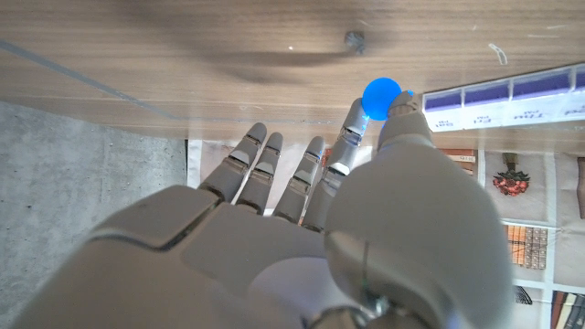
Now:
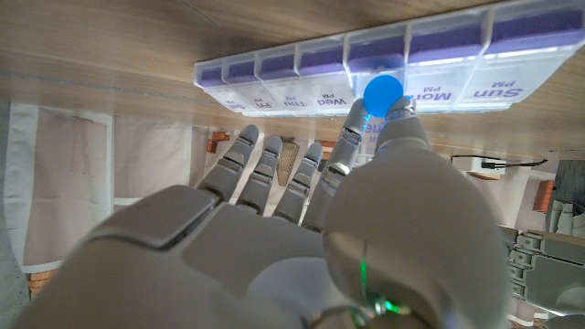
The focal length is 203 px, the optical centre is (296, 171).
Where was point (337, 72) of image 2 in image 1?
out of view
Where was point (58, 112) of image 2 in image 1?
[214, 144]
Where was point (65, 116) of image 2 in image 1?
[218, 146]
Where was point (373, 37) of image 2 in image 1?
out of view
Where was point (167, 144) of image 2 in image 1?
[289, 163]
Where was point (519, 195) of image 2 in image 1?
out of view
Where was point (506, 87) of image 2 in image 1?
out of view
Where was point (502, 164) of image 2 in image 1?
out of view
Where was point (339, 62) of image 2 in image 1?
out of view
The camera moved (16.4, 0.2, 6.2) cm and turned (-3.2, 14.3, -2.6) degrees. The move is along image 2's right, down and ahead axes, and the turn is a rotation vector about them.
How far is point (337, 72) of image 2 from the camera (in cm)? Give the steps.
Same point in image 1: out of view, so can't triangulate
Estimated depth ≈ 12.6 cm
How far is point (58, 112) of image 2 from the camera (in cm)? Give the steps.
Same point in image 1: (214, 144)
Lens distortion: small
Without the rotation = (214, 144) rotated by (3.2, -14.3, 2.6) degrees = (147, 122)
Parallax in x = 147 - 58 = 89 px
Pixels from centre = 147 - 296 = -149 px
Depth = (focal length × move right - pixels from centre × move ahead) / parallax = (203 × 16.4 - (-149) × 6.2) / 89 = (3329.2 - (-923.8)) / 89 = 4253 / 89 = 47.8 cm
